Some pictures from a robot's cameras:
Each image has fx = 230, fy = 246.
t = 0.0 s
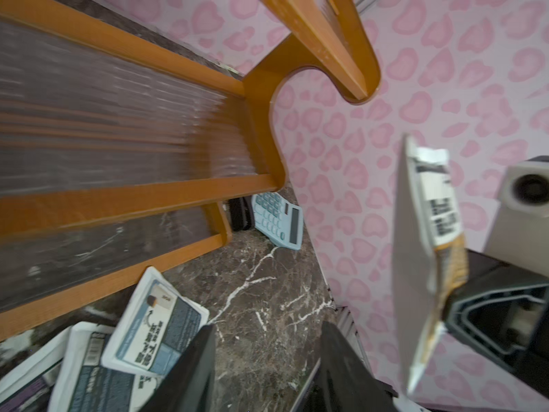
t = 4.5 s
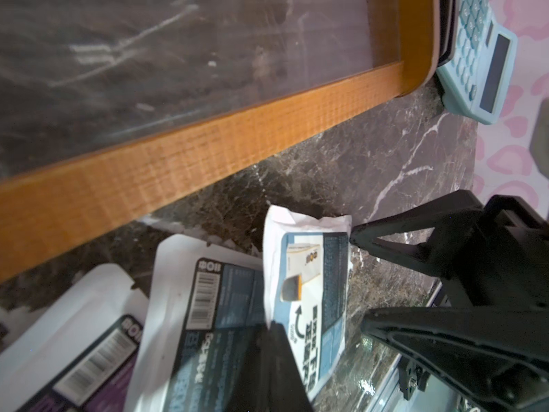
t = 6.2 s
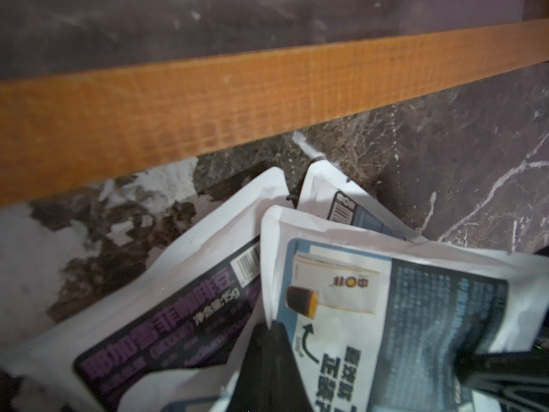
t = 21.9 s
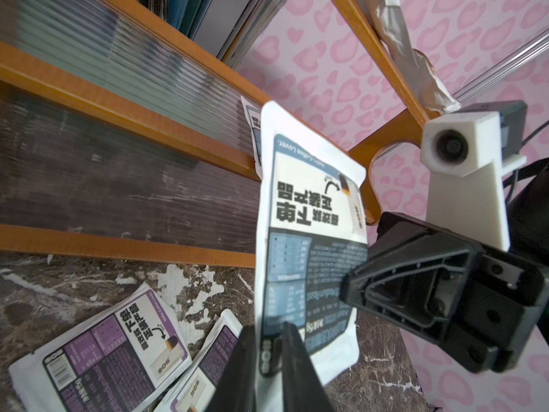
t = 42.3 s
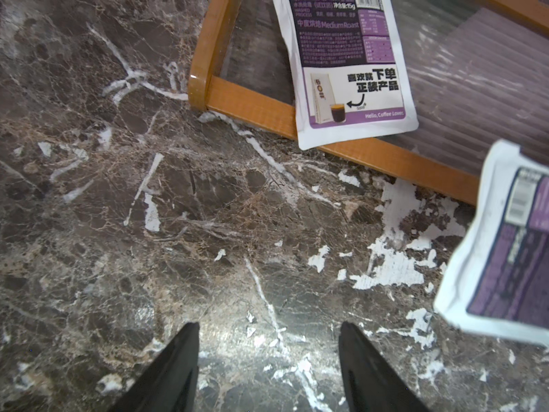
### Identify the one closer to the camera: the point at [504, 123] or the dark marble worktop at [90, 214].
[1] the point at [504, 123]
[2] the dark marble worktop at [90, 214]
2

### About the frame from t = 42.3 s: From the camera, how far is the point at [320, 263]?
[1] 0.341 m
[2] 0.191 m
2

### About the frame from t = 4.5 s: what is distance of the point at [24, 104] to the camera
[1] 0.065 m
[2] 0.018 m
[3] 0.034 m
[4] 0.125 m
1

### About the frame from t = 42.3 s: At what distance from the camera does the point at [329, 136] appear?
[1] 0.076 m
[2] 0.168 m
2

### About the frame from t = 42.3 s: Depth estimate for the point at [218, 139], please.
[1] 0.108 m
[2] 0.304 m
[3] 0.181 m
3

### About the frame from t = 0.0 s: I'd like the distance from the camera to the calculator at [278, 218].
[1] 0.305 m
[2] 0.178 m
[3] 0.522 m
3

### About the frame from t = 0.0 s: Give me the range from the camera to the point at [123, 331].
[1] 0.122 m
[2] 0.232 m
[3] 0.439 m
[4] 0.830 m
2

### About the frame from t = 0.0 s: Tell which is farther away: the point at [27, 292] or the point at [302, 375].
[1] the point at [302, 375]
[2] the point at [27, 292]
1

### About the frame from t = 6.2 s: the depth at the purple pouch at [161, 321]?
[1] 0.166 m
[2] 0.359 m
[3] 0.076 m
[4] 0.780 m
3

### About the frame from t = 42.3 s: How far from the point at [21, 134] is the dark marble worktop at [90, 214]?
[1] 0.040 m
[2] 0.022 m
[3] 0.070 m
3

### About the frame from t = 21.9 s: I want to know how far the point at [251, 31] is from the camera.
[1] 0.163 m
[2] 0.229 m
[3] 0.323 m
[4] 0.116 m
3

